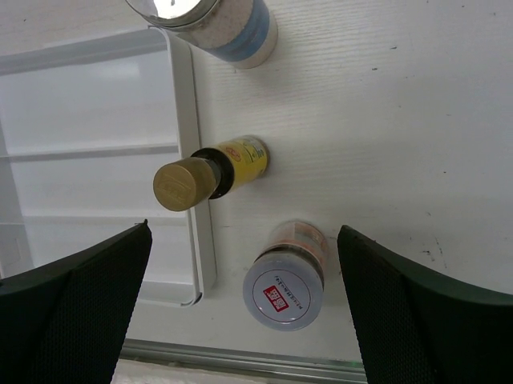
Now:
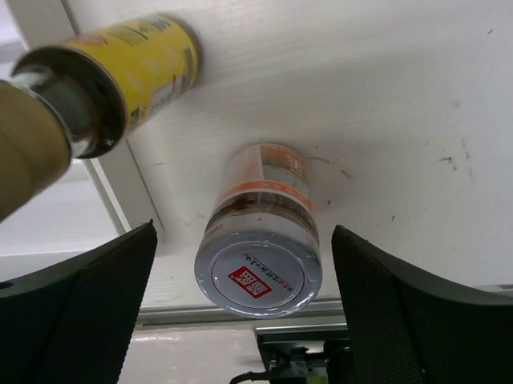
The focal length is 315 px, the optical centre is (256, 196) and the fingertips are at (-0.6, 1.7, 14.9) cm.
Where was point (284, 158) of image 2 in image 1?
[310, 232]
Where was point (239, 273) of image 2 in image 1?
[270, 290]
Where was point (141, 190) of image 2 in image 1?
[210, 243]
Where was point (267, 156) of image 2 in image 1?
[299, 229]
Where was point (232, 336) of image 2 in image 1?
out of view
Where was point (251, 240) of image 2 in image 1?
[281, 267]
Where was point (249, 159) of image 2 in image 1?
[287, 229]
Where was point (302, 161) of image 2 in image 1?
[322, 237]
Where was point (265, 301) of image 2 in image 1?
[283, 315]
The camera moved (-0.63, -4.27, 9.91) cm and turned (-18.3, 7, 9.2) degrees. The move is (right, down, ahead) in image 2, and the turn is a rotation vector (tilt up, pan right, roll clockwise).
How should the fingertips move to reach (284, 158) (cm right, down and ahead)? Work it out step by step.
Match in image 1: (310, 232)
Lens distortion: small
With the camera's turn undone = (310, 232) rotated by (18.3, -7, -9.2) degrees = (268, 125)
Parallax in y = 125 − 158 = -33 px
Pixels from centre = 125 − 196 = -71 px
Depth = (focal length × move down − pixels from centre × move ahead) ÷ parallax = (315 × (-4.27) − (-71) × 9.91) ÷ (-33) = (-1345.05 − (-703.61)) ÷ (-33) = -641.44 ÷ (-33) = 19.4 cm
Right of the camera = (x − centre x) × depth ÷ focal length = (284 − 256) × 19.4 ÷ 315 = 1.7 cm
Down from the camera = (y − centre y) × depth ÷ focal length = (158 − 196) × 19.4 ÷ 315 = -2.3 cm
From the fingertips = (right, down, depth) − fingertips = (1.7, -2.3, 19.4) − (-0.6, 1.7, 14.9) = (2.3, -4.0, 4.5) cm
If I closed now, would that point be between the fingertips? no
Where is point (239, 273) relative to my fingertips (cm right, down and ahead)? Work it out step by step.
Match in image 1: (270, 290)
Lens distortion: small
With the camera's turn undone = (270, 290) rotated by (18.3, -7, -9.2) degrees = (238, 187)
Parallax in y = 187 − 273 = -86 px
Pixels from centre = 187 − 196 = -9 px
Depth = (focal length × move down − pixels from centre × move ahead) ÷ parallax = (315 × (-4.27) − (-9) × 9.91) ÷ (-86) = (-1345.05 − (-89.19)) ÷ (-86) = -1255.86 ÷ (-86) = 14.6 cm
Right of the camera = (x − centre x) × depth ÷ focal length = (239 − 256) × 14.6 ÷ 315 = -0.8 cm
Down from the camera = (y − centre y) × depth ÷ focal length = (273 − 196) × 14.6 ÷ 315 = 3.6 cm
From the fingertips = (right, down, depth) − fingertips = (-0.8, 3.6, 14.6) − (-0.6, 1.7, 14.9) = (-0.2, 1.9, -0.3) cm
If I closed now, would that point be between the fingertips? maybe
